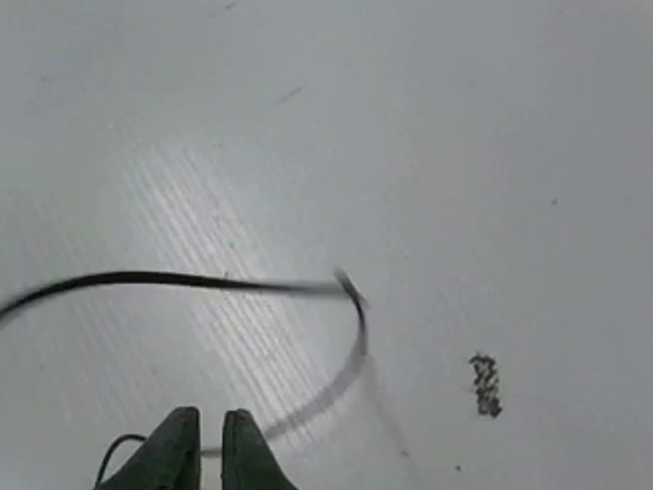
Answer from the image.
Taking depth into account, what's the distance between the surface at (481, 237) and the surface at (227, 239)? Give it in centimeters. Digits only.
12.1
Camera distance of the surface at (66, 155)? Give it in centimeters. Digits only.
40.0
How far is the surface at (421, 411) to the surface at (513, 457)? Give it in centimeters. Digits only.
4.3
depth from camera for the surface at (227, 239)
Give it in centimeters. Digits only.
38.1
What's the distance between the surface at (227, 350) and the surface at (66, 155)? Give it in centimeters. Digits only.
13.6
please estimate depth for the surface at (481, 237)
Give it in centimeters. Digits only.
37.8
